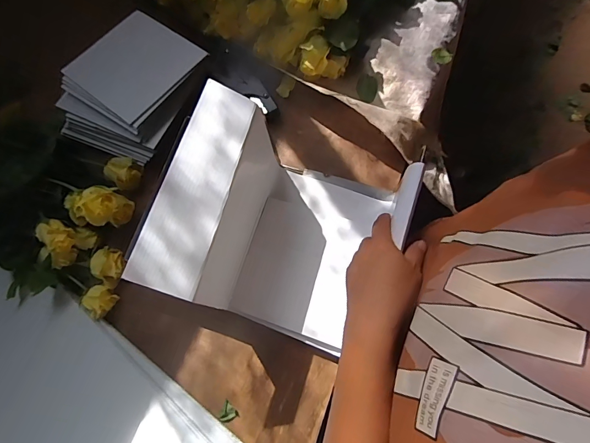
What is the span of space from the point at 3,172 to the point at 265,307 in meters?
0.424

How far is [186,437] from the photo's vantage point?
450 millimetres

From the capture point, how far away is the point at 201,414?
18.31 inches

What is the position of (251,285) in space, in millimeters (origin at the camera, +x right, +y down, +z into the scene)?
(-58, 86, 495)

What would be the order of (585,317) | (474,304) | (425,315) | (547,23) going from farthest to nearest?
(547,23) → (425,315) → (474,304) → (585,317)

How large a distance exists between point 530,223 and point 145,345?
18.43 inches

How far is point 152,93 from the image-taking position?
0.520m

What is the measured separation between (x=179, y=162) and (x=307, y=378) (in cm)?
30.8

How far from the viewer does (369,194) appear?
0.516 meters

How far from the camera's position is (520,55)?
4.621ft

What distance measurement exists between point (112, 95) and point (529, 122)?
1.374m

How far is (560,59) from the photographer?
4.670 ft

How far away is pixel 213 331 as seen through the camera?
1.643 ft

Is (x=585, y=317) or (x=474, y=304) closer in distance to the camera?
(x=585, y=317)

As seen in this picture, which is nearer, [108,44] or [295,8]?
[295,8]

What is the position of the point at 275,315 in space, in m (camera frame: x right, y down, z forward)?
(-0.026, 0.121, 0.476)

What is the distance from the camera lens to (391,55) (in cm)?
58.6

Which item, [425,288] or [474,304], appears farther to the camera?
[425,288]

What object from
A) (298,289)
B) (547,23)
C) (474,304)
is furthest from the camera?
(547,23)

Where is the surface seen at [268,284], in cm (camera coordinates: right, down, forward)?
(-3.6, 8.3, 49.5)

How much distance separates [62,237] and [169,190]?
0.245 metres

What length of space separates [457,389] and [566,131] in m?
1.488

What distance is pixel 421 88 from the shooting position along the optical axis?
564 mm
